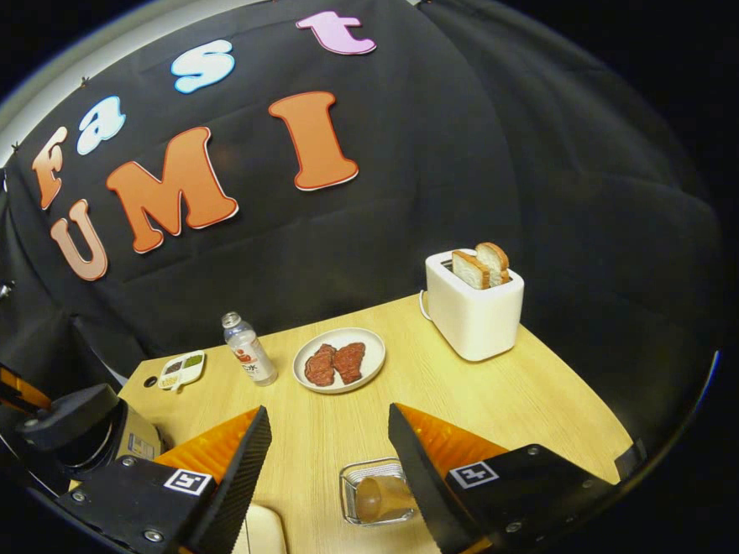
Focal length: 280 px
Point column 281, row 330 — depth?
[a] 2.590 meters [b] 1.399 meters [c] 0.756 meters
c
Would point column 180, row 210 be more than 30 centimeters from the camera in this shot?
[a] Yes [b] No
a
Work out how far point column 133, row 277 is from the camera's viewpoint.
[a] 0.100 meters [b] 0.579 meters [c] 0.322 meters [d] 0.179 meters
b
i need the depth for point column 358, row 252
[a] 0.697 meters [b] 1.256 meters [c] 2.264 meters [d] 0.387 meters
a
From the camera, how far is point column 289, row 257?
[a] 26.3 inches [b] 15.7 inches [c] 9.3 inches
a
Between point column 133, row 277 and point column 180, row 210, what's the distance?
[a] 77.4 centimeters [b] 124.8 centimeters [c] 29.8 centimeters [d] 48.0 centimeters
c
